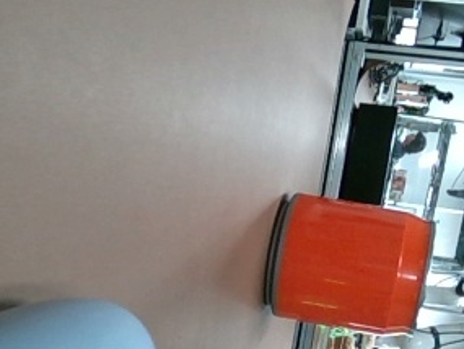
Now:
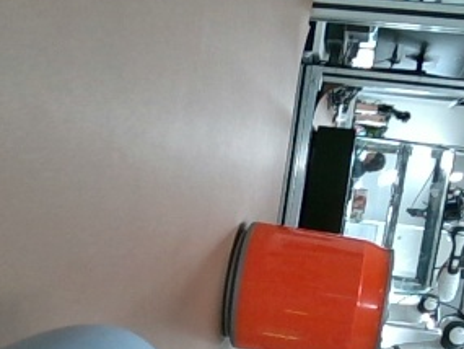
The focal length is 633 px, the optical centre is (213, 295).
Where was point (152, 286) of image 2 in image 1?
[201, 246]
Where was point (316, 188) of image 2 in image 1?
[356, 164]
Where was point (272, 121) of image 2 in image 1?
[316, 95]
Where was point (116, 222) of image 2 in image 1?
[172, 181]
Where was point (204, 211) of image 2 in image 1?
[249, 179]
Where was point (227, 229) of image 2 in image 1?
[270, 199]
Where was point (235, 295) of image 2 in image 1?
[276, 265]
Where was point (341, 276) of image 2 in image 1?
[381, 246]
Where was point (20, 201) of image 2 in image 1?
[93, 152]
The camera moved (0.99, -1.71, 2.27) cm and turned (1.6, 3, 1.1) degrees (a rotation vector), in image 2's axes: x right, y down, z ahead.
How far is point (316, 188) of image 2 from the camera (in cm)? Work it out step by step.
Match in image 1: (356, 164)
Lens distortion: small
With the camera's turn undone = (356, 164) rotated by (-1.6, -3, -1.1) degrees = (319, 181)
Shift in y = 181 − 188 = -7 px, too small to triangulate
Depth ≈ 183.4 cm
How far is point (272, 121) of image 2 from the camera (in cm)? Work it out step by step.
Match in image 1: (316, 95)
Lens distortion: small
With the camera's turn undone = (316, 95) rotated by (-1.6, -3, -1.1) degrees = (278, 114)
Shift in y = 114 − 121 = -7 px, too small to triangulate
Depth ≈ 96.6 cm
